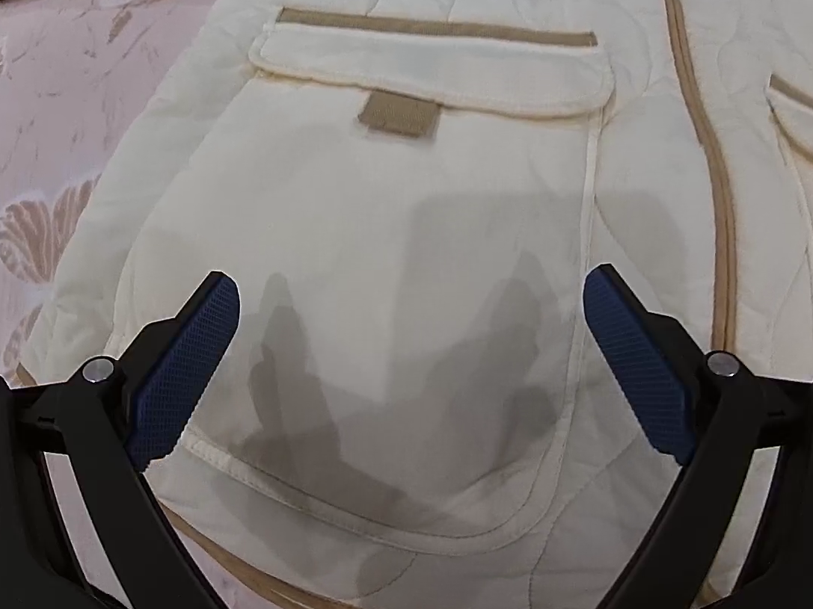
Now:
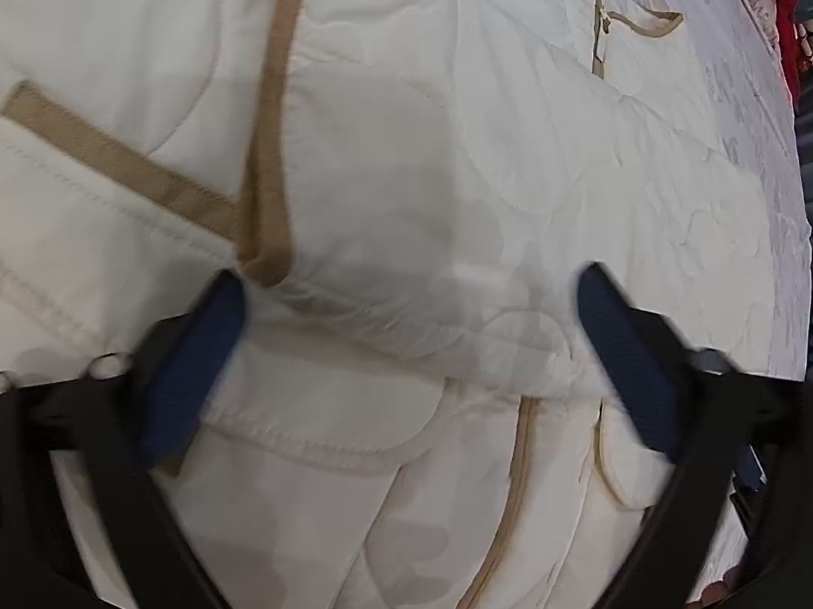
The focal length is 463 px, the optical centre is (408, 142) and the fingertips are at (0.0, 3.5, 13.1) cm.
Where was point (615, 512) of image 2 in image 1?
out of view
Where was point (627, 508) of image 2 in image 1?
out of view
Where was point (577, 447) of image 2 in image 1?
[764, 133]
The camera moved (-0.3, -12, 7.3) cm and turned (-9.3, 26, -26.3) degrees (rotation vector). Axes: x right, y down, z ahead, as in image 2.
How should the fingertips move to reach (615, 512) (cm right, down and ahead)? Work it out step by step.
Same point in image 1: out of view, so can't triangulate
Depth ≈ 16.0 cm
Right of the camera ≈ 10.5 cm
Down from the camera ≈ 18.9 cm
Offset = (right, down, depth) − fingertips = (10.5, 18.9, 16.0) − (0.0, 3.5, 13.1) = (10.5, 15.4, 2.9) cm
Between the fingers? no
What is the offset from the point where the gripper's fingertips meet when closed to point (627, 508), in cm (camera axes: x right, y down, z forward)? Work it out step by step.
Same point in image 1: out of view, so can't triangulate
Depth ≈ 16.5 cm
Right of the camera ≈ 11.6 cm
Down from the camera ≈ 19.3 cm
Offset = (right, down, depth) − fingertips = (11.6, 19.3, 16.5) − (0.0, 3.5, 13.1) = (11.6, 15.8, 3.4) cm
Between the fingers? no
